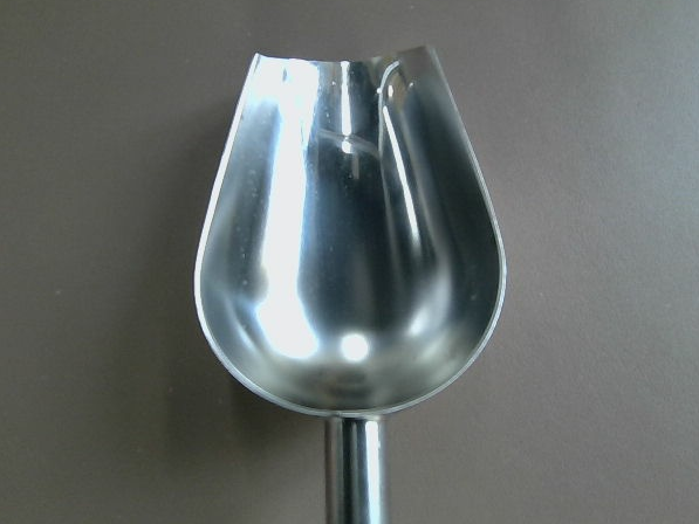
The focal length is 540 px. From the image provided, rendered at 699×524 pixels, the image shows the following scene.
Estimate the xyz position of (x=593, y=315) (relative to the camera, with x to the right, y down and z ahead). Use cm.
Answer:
(9.2, 2.0, 20.4)

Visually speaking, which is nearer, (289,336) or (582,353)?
(289,336)

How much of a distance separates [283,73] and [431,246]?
3.50 inches

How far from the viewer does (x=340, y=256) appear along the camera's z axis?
0.19 meters

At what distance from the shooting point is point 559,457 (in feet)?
0.64

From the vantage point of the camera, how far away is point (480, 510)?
193 millimetres

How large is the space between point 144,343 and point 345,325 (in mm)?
84

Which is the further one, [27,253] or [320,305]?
[27,253]

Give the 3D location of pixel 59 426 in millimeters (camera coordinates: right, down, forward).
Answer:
(-111, 63, 208)

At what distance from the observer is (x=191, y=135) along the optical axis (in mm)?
228

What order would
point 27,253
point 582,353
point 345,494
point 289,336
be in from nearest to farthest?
1. point 345,494
2. point 289,336
3. point 582,353
4. point 27,253

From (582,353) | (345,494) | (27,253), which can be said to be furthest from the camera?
(27,253)

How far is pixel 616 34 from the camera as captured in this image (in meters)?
0.23

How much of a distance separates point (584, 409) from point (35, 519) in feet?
0.68

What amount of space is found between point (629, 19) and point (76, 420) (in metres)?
0.28

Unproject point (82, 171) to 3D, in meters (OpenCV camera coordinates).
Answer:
(-0.112, -0.038, 0.228)

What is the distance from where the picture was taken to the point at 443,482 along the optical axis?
196 millimetres

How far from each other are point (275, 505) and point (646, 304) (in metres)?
0.16

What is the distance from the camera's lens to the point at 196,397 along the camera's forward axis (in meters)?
0.21

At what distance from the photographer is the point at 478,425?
0.20 meters

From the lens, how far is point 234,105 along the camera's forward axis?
23.0 cm

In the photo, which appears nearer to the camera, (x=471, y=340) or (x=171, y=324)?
(x=471, y=340)

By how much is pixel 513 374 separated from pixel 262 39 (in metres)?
0.17
